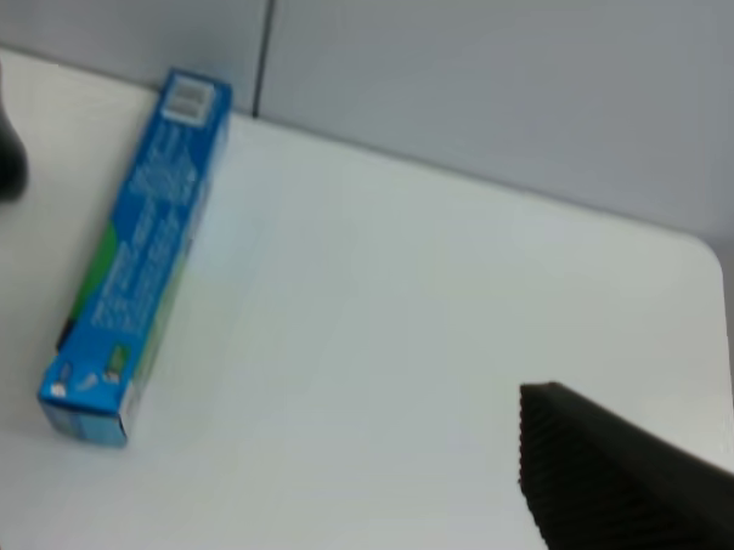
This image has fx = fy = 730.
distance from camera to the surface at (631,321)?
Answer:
49.0 cm
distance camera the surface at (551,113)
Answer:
47.2 cm
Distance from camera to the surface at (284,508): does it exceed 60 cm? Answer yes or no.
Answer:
no
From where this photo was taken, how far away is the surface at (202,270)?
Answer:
44.5 cm
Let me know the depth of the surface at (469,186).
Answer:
52.1 cm
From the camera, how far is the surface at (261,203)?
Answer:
47.8 cm
